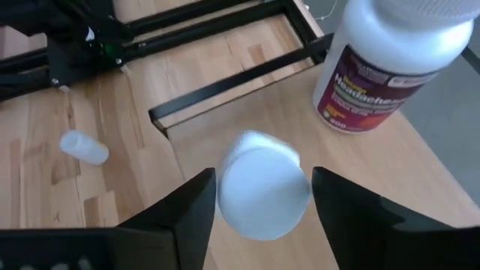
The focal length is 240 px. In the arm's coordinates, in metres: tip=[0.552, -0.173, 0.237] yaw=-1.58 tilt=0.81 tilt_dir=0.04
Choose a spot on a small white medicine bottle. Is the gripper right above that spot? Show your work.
Small white medicine bottle: pixel (262, 193)
Where the gripper would land: (267, 175)
Offset right in the picture ≈ -0.003 m
Offset up in the picture ≈ -0.009 m
Picture right, in the arm's axes = (cos(yaw), sin(yaw)) = (cos(-1.58), sin(-1.58)) = (-0.009, -1.000)
Picture up, in the arm's axes = (-sin(yaw), cos(yaw)) = (1.000, -0.009)
Move = offset right · picture right + offset up · picture up = -0.003 · (-0.009, -1.000) + (-0.009) · (1.000, -0.009) = (-0.009, 0.003) m
Target = tip + move = (0.552, -0.173) + (-0.009, 0.003) = (0.543, -0.170) m
Length of the move = √((-0.009)² + 0.003²) = 0.009 m
Lined up (within 0.02 m)? 0.009 < 0.02, so yes
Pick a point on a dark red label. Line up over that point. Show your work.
Dark red label: pixel (367, 90)
Where the gripper would land: (267, 175)
Offset right in the picture ≈ 0.060 m
Offset up in the picture ≈ 0.053 m
Picture right, in the arm's axes = (cos(yaw), sin(yaw)) = (cos(-1.58), sin(-1.58)) = (-0.009, -1.000)
Picture up, in the arm's axes = (-sin(yaw), cos(yaw)) = (1.000, -0.009)
Move = offset right · picture right + offset up · picture up = 0.060 · (-0.009, -1.000) + 0.053 · (1.000, -0.009) = (0.052, -0.060) m
Target = tip + move = (0.552, -0.173) + (0.052, -0.060) = (0.604, -0.233) m
Length of the move = √(0.052² + (-0.060)²) = 0.079 m
Lined up already (within 0.02 m)? 0.079 ≥ 0.02, so no
